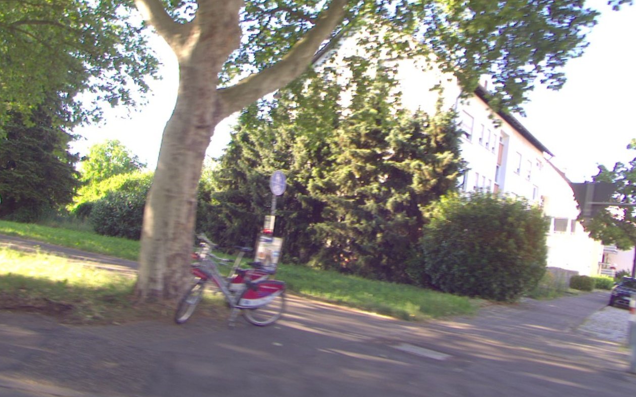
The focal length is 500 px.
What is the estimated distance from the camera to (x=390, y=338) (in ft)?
26.4

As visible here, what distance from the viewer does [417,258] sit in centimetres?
1939

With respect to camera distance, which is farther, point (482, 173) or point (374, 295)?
point (482, 173)

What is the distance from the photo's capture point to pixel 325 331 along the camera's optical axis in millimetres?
7638

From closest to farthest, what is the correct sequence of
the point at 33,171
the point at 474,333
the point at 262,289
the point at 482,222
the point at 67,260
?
the point at 262,289 → the point at 474,333 → the point at 67,260 → the point at 482,222 → the point at 33,171

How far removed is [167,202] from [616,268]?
2553 inches

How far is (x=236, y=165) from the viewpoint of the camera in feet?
91.9

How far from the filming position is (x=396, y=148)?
70.7 ft

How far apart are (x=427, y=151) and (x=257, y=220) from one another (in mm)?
9103

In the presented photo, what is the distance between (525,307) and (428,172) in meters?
6.30

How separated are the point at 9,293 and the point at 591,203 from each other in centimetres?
965

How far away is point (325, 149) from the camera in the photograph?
932 inches

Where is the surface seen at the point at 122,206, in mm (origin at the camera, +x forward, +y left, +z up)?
(29587, 11757, -461)

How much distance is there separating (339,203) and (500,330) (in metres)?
11.4

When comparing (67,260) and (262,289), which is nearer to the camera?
(262,289)

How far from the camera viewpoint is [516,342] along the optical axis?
953 cm

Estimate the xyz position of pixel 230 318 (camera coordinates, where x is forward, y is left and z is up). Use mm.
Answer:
(6882, 1236, -1627)

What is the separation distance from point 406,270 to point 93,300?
1522cm

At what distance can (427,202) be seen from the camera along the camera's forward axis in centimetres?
2096

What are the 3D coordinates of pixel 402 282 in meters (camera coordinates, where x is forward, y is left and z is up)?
(20.28, -3.44, -3.32)

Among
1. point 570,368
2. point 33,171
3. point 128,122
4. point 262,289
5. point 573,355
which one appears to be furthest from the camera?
point 33,171

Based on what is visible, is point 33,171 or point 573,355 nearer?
point 573,355

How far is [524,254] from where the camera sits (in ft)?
55.4
